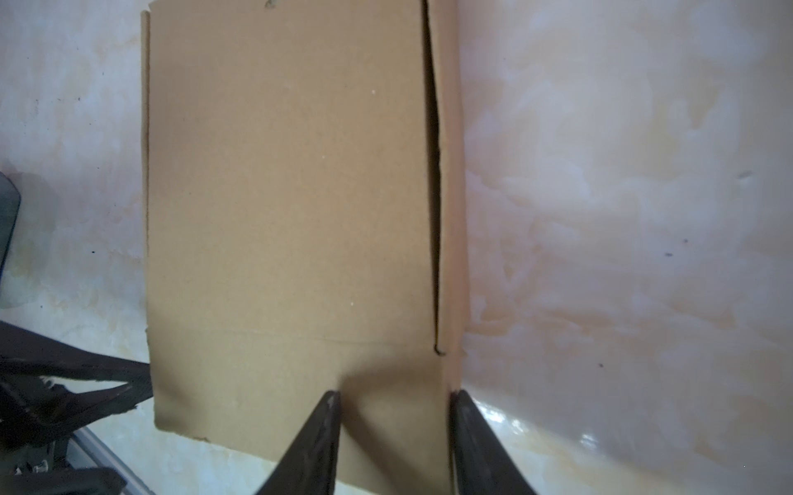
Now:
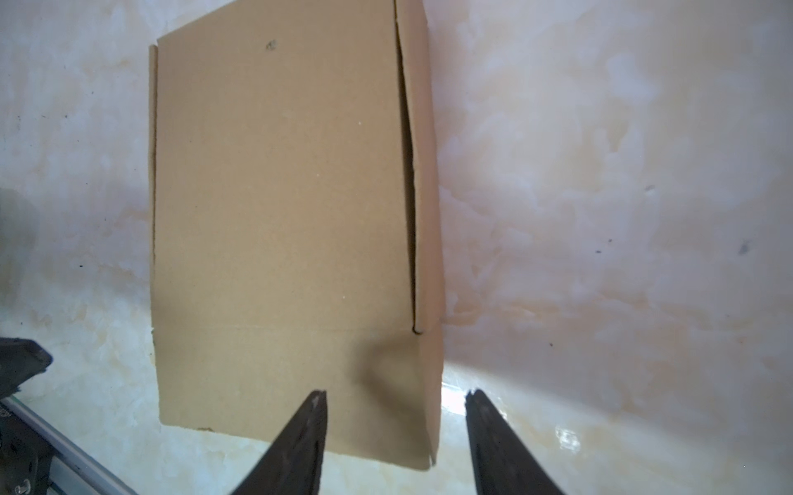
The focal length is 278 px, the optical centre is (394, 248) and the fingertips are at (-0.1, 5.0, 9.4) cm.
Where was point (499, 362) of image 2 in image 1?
[534, 382]
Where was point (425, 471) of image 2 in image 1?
out of view
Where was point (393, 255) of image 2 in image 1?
[412, 255]
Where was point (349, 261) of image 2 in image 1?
[357, 259]
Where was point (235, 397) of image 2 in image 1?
[229, 407]
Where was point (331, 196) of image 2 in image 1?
[336, 179]
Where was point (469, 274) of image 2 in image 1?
[501, 276]
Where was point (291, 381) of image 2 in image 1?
[292, 395]
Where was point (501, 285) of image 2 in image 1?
[540, 290]
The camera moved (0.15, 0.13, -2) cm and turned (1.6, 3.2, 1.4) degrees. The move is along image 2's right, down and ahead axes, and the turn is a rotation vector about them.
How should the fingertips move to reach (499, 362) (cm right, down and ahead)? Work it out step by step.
In image 1: (534, 382)
Lens distortion: small
Without the rotation = (534, 382) rotated by (-1.6, -3.2, -1.4) degrees = (520, 385)
Shift in y = 385 - 362 = 23 px
Pixels from centre = 385 - 248 = 137 px
Depth = (focal length × move down - pixels from centre × move ahead) / shift = (278 × 0.13 - 137 × (-2)) / 23 = (36.14 - (-274)) / 23 = 310.14 / 23 = 13.5 cm
Right of the camera ≈ 5.1 cm
Down from the camera ≈ 5.2 cm
Offset = (right, down, depth) - fingertips = (5.1, 5.2, 13.5) - (-0.1, 5.0, 9.4) = (5.2, 0.2, 4.1) cm
Between the fingers? no
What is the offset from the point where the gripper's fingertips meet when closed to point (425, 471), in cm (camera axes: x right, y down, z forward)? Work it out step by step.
In image 1: out of view, so can't triangulate
Estimated depth ≈ 10.5 cm
Right of the camera ≈ 1.2 cm
Down from the camera ≈ 7.9 cm
Offset = (right, down, depth) - fingertips = (1.2, 7.9, 10.5) - (-0.1, 5.0, 9.4) = (1.3, 2.9, 1.1) cm
Between the fingers? no
